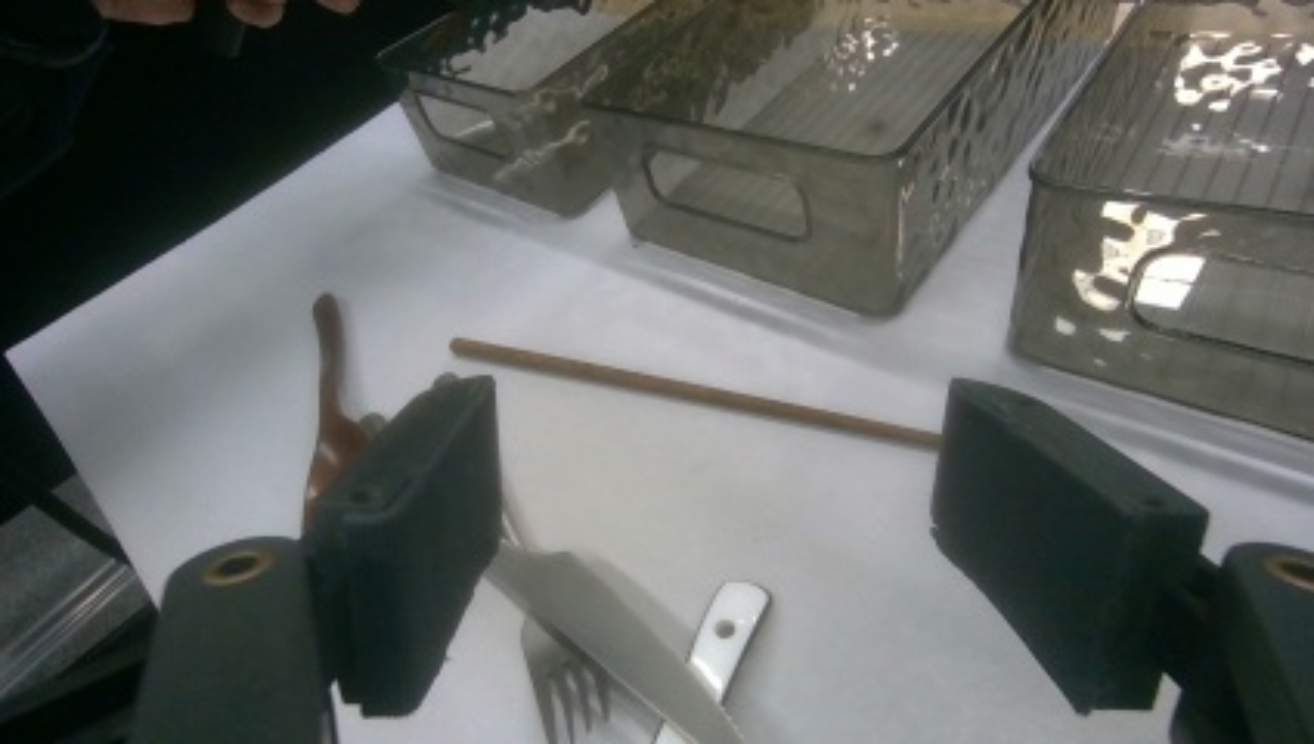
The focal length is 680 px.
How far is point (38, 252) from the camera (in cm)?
59.5
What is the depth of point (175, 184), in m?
0.641
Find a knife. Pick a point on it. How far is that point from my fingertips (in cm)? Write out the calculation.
Where the fingertips would meet: at (709, 411), depth ≈ 11.2 cm
Knife: at (543, 581), depth ≈ 22.2 cm
Forward = object depth - fingertip depth = 22.2 - 11.2 = 11.0 cm
Right of the fingertips ≈ -4.6 cm
Down from the fingertips ≈ 6.2 cm
Total distance = sqrt(forward^2 + right^2 + down^2) = sqrt(11.0^2 + (-4.6)^2 + 6.2^2) = 13.4 cm
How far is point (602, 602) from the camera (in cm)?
21.1
